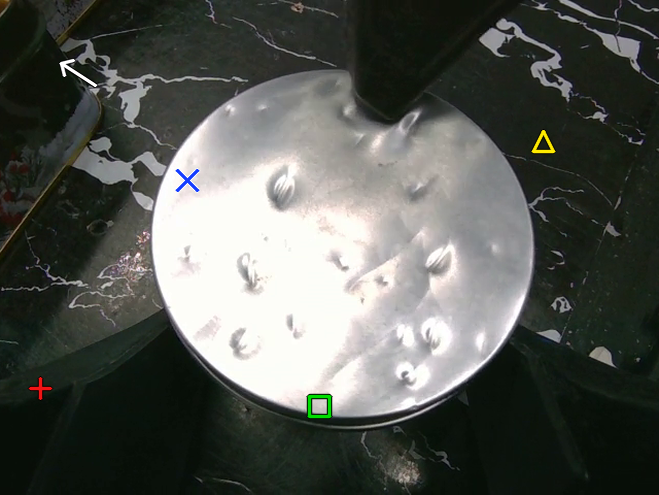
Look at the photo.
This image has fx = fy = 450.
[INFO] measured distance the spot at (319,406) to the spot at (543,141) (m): 0.16
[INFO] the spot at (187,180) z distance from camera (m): 0.10
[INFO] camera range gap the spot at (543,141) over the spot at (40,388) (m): 0.12
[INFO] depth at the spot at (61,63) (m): 0.15
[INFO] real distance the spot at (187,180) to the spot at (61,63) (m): 0.10
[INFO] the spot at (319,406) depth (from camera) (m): 0.08
